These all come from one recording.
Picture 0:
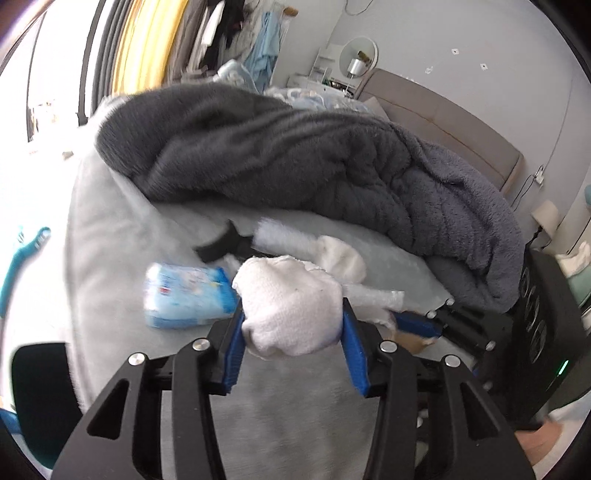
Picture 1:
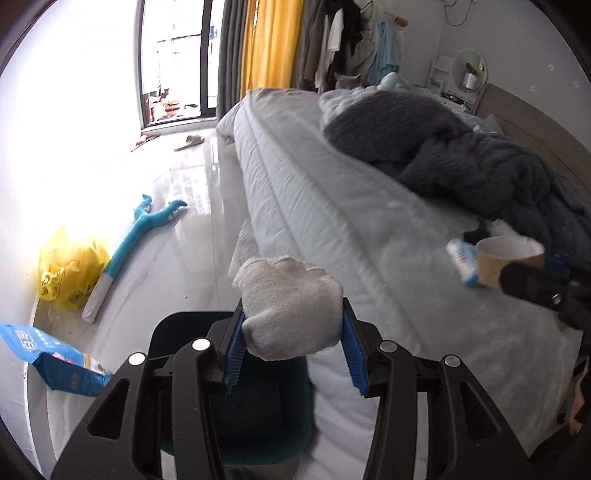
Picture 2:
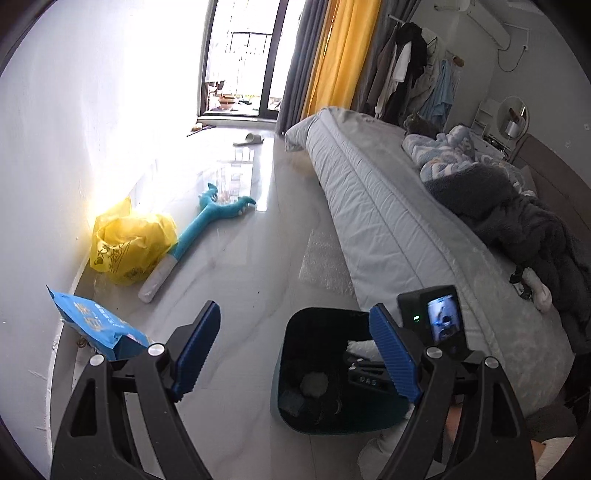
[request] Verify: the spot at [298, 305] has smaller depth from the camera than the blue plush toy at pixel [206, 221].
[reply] Yes
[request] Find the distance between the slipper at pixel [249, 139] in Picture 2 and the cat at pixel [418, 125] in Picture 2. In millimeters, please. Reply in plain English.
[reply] A string stretched from the slipper at pixel [249, 139] in Picture 2 to the cat at pixel [418, 125] in Picture 2 would measure 1196 mm.
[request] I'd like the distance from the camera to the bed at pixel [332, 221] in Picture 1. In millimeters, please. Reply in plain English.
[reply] From the lens, the bed at pixel [332, 221] in Picture 1 is about 248 mm away.
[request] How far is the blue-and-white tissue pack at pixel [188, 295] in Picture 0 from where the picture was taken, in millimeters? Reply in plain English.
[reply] The camera is separated from the blue-and-white tissue pack at pixel [188, 295] in Picture 0 by 151 mm.
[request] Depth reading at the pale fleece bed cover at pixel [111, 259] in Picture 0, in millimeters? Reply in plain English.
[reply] The estimated depth of the pale fleece bed cover at pixel [111, 259] in Picture 0 from the camera is 165 mm.
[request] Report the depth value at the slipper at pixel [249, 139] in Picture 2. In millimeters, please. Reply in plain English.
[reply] Relative to the camera, the slipper at pixel [249, 139] in Picture 2 sits at a depth of 1556 mm.
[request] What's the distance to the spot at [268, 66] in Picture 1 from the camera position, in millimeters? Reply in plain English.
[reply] The camera depth at the spot at [268, 66] in Picture 1 is 1347 mm.
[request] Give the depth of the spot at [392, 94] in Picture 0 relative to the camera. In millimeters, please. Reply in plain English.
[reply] The depth of the spot at [392, 94] in Picture 0 is 1511 mm.
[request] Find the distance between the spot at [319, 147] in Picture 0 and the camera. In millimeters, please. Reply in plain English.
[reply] The depth of the spot at [319, 147] in Picture 0 is 300 mm.
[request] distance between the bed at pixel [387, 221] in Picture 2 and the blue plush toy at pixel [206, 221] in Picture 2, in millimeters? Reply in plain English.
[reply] The distance separating the bed at pixel [387, 221] in Picture 2 and the blue plush toy at pixel [206, 221] in Picture 2 is roughly 676 mm.
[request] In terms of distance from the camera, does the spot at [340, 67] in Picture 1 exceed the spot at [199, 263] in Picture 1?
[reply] Yes
